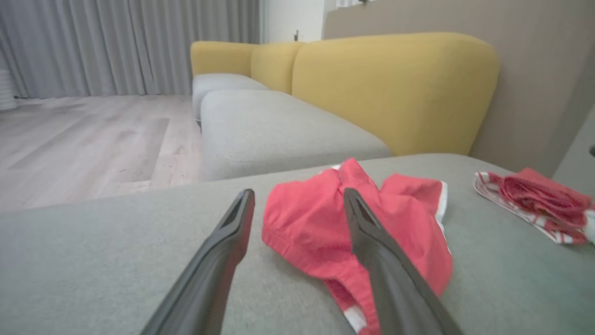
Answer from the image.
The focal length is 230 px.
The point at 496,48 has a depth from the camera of 72 centimeters.
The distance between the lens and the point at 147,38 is 274 centimeters.
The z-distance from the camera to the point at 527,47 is 65 centimeters.
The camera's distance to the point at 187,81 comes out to 310 centimeters.
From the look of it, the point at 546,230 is 30 centimeters from the camera.
